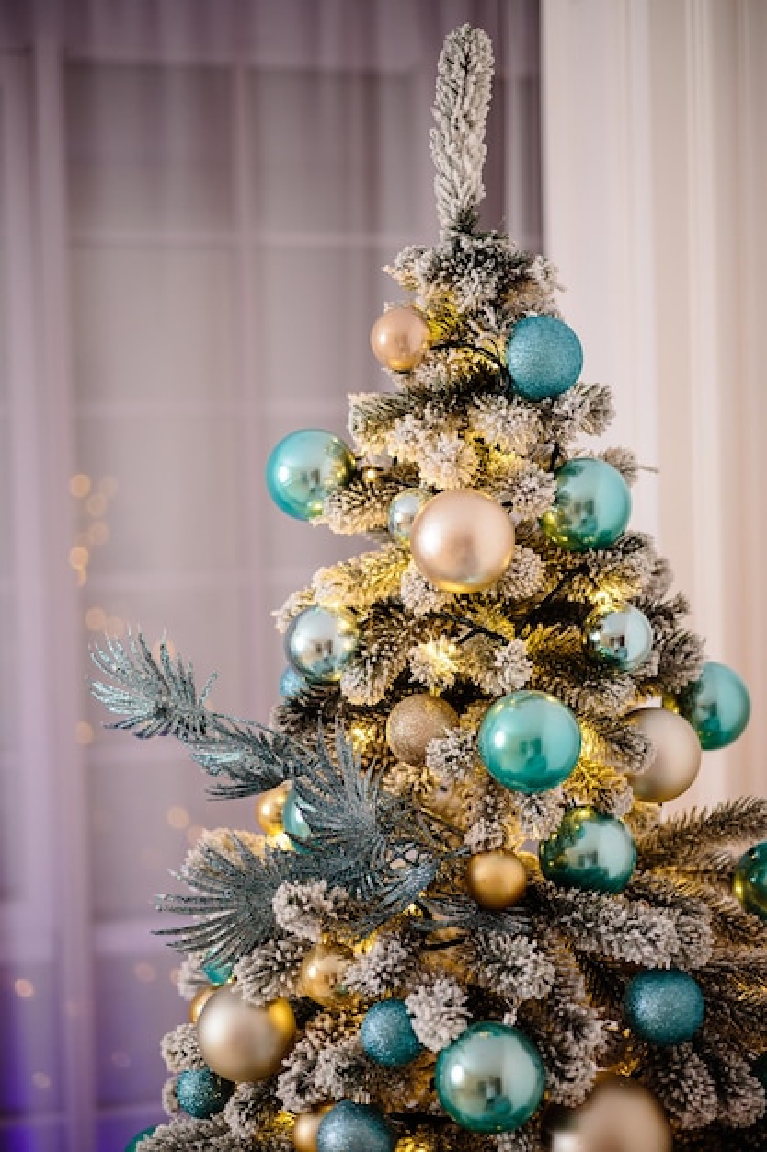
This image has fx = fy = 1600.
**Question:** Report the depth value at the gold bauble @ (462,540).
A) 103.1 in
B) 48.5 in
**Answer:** B)

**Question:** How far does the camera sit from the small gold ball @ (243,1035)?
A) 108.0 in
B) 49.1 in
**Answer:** B)

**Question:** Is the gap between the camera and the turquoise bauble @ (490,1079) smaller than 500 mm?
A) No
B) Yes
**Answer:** A)

